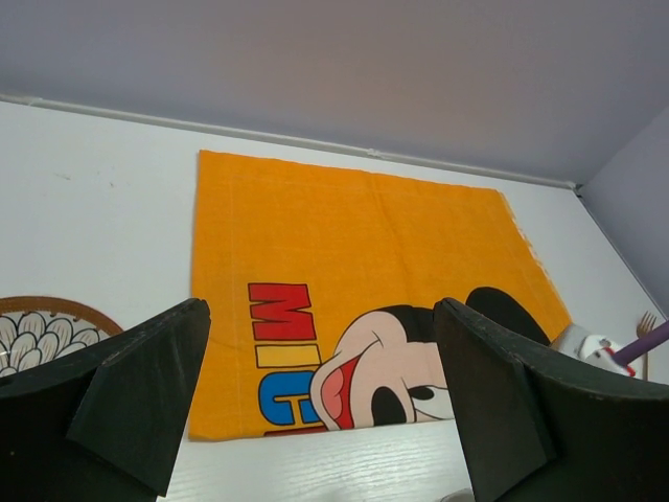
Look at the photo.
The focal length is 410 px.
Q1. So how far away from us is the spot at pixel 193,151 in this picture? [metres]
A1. 0.605

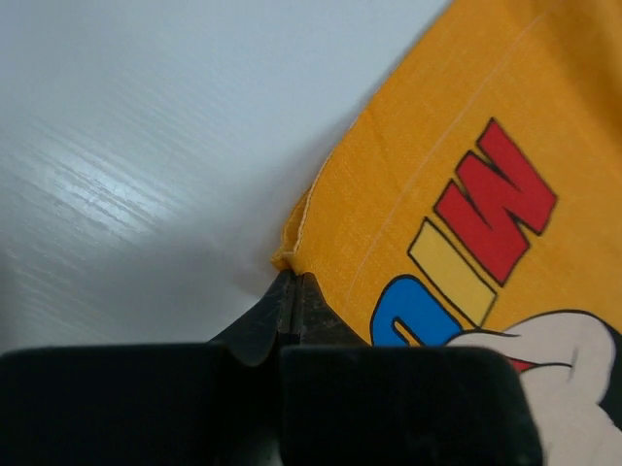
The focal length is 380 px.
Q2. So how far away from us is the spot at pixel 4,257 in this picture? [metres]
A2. 0.142

